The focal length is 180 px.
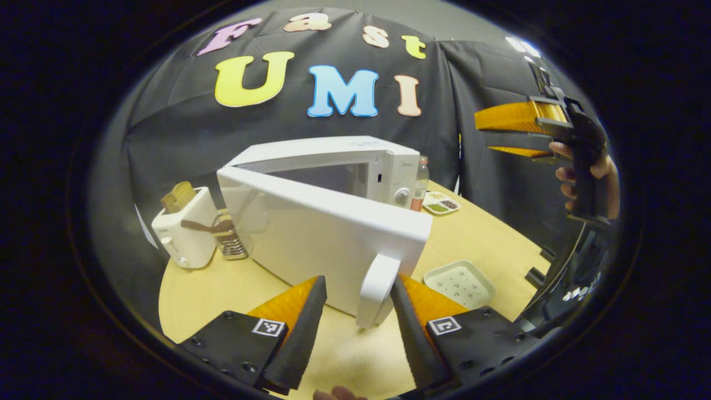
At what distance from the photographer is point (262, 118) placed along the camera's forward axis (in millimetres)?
545

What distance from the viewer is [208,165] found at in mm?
493

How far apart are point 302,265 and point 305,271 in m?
0.015

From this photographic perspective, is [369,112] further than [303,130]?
Yes

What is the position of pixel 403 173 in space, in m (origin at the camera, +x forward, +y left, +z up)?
(0.393, -0.113, 0.078)

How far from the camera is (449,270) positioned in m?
0.339

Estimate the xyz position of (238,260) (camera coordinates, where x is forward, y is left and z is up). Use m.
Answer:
(0.358, 0.304, -0.170)

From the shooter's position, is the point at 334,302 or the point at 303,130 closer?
the point at 334,302

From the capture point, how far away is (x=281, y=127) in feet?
1.982

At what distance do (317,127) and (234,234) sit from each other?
1.907ft

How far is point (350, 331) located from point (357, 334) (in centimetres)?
1.6

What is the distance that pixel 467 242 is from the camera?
0.433m

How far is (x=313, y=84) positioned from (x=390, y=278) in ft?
2.637

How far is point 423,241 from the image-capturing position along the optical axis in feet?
0.374

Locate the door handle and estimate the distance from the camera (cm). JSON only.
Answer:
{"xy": [378, 289], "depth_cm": 11.5}

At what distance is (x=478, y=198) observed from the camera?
0.927m

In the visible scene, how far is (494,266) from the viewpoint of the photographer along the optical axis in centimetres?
32.4

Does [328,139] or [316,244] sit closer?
[316,244]
